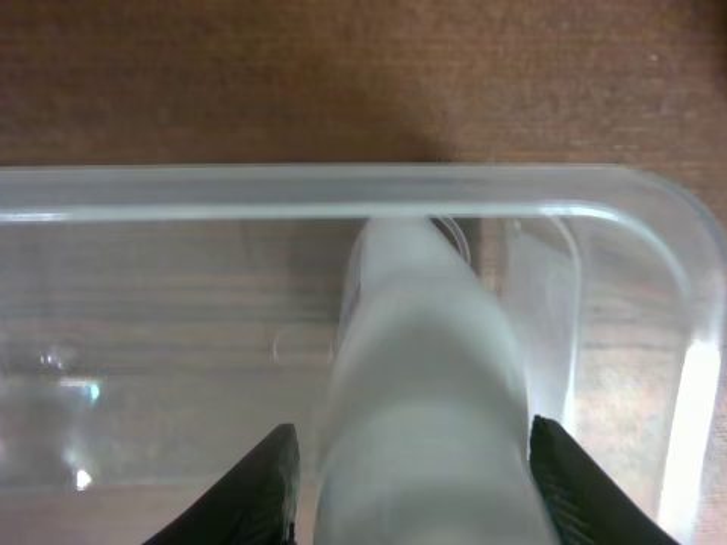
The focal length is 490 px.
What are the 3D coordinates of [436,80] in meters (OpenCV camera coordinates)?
(0.023, -0.059, 0.151)

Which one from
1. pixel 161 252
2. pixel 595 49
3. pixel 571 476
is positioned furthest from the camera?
pixel 161 252

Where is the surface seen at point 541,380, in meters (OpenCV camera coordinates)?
(0.066, 0.040, 0.179)

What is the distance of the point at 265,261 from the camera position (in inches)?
6.61

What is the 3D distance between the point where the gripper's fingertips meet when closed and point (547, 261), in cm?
10.0

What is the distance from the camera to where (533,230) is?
163 millimetres

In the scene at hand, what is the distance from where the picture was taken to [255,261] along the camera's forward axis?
16.8 cm

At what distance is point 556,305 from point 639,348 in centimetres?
3.8

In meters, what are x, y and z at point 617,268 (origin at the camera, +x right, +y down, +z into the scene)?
(0.089, -0.001, 0.167)

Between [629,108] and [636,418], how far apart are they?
11.6 centimetres

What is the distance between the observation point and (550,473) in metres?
0.078

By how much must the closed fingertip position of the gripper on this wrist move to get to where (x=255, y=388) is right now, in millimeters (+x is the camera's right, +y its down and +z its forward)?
(-45, 8, 87)

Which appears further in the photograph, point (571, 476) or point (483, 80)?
point (483, 80)

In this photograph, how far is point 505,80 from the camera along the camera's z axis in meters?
0.150

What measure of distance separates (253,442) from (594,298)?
0.137 meters

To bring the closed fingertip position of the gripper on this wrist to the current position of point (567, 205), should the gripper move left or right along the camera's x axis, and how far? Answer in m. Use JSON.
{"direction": "right", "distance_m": 0.020}

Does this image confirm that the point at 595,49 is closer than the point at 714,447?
Yes

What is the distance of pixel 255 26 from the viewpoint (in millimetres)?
147

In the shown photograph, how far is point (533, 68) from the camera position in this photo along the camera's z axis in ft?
0.489

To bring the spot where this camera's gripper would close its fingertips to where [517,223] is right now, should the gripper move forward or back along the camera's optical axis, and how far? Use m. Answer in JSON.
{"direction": "forward", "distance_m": 0.068}

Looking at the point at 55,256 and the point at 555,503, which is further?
the point at 55,256

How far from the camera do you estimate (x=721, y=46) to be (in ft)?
0.478

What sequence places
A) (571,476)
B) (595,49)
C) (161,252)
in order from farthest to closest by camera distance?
1. (161,252)
2. (595,49)
3. (571,476)

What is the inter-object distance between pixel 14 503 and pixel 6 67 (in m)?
0.159

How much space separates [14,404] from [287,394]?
97 millimetres

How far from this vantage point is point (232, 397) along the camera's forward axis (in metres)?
0.183

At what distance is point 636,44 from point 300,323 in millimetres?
142
